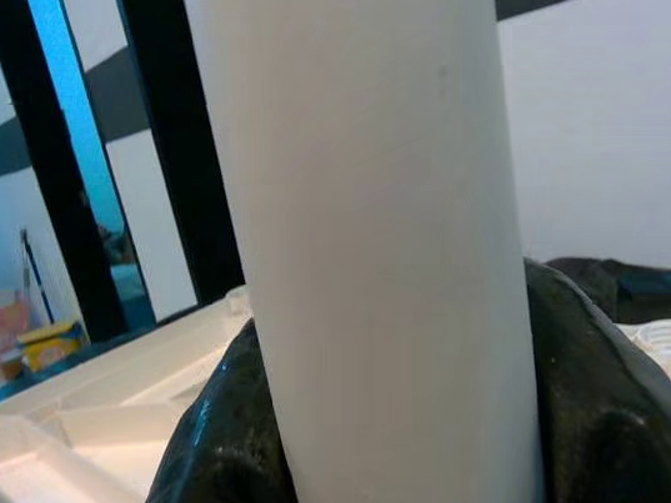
### Check which of the spot at (x=311, y=200) and the spot at (x=581, y=251) is farther from the camera.
spot at (x=581, y=251)

### What depth would a depth sensor at the camera report for the spot at (x=281, y=328)? (in millimetres) Digits only.
58

### i need the depth for the spot at (x=527, y=423)
(in millimetres) Digits only.
60

